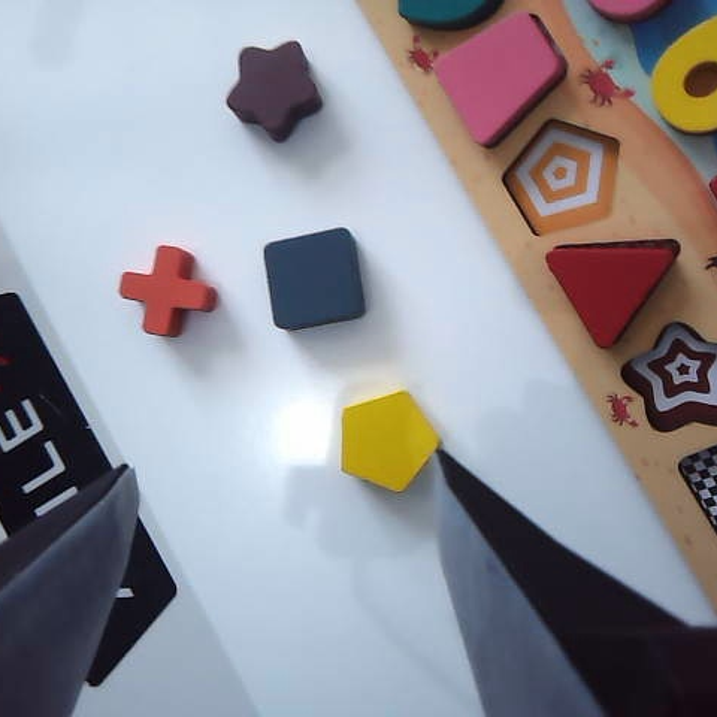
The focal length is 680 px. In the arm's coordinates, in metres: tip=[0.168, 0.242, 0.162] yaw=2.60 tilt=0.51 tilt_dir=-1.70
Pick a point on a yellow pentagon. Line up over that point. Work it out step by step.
Yellow pentagon: at (392, 439)
Spot straight below the gripper: (350, 442)
Error right in the picture ≈ 0.015 m
Error up in the picture ≈ 0.003 m
Picture right, in the arm's axes = (cos(yaw), sin(yaw)) = (cos(2.60), sin(2.60)) = (-0.857, 0.516)
Picture up, in the arm's axes = (-sin(yaw), cos(yaw)) = (-0.516, -0.857)
Move = error right × picture right + error up × picture up = 0.015 × (-0.857, 0.516) + 0.003 × (-0.516, -0.857) = (-0.014, 0.005) m
New position = tip + move = (0.168, 0.242) + (-0.014, 0.005) = (0.154, 0.247) m
Length of the move = √((-0.014)² + 0.005²) = 0.015 m
Already lined up (within 0.02 m)? 0.015 < 0.02, so yes
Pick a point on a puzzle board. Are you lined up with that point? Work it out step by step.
Puzzle board: at (660, 200)
Spot straight below the gripper: (350, 442)
Error right in the picture ≈ 0.091 m
Error up in the picture ≈ 0.084 m
Picture right, in the arm's axes = (cos(yaw), sin(yaw)) = (cos(2.60), sin(2.60)) = (-0.857, 0.516)
Picture up, in the arm's axes = (-sin(yaw), cos(yaw)) = (-0.516, -0.857)
Move = error right × picture right + error up × picture up = 0.091 × (-0.857, 0.516) + 0.084 × (-0.516, -0.857) = (-0.121, -0.025) m
New position = tip + move = (0.168, 0.242) + (-0.121, -0.025) = (0.047, 0.217) m
Length of the move = √((-0.121)² + (-0.025)²) = 0.124 m
Lined up (within 0.02 m)? 0.124 ≥ 0.02, so no
